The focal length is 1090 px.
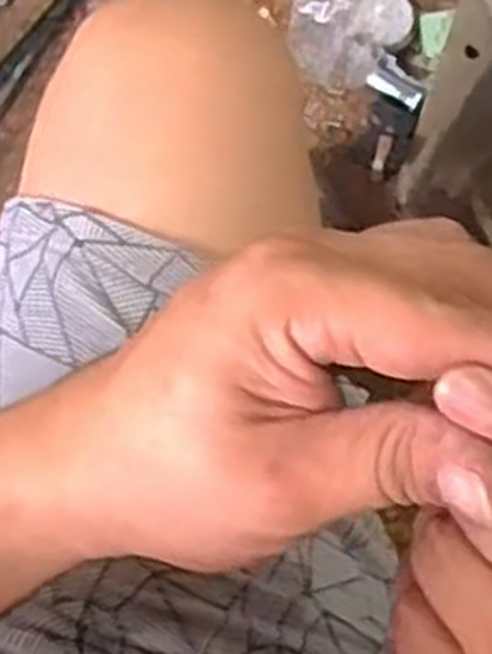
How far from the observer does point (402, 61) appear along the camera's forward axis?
36.22 inches

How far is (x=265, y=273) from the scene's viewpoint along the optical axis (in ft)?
0.78

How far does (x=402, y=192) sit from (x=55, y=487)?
2.165ft

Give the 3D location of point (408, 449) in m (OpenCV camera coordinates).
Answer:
(0.034, 0.026, 0.231)

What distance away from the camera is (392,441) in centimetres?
23.3

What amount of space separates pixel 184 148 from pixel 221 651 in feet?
0.62

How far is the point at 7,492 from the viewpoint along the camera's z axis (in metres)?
0.27

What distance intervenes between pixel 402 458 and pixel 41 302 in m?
0.22

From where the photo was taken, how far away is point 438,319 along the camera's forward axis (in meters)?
0.23

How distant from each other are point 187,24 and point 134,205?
0.243 ft

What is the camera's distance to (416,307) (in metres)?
0.23

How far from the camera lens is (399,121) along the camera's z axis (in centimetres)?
92.8

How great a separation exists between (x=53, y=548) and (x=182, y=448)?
4.8cm

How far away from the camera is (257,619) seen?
1.399ft

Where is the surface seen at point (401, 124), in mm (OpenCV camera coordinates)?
(134, -176, 929)

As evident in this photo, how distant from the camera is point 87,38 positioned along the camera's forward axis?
43.6cm

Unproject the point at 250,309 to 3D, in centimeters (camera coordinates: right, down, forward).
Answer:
(0.1, -0.4, 23.7)

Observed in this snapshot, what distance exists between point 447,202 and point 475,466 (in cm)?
67.2

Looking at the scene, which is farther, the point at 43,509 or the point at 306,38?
the point at 306,38

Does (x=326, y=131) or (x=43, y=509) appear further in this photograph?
(x=326, y=131)
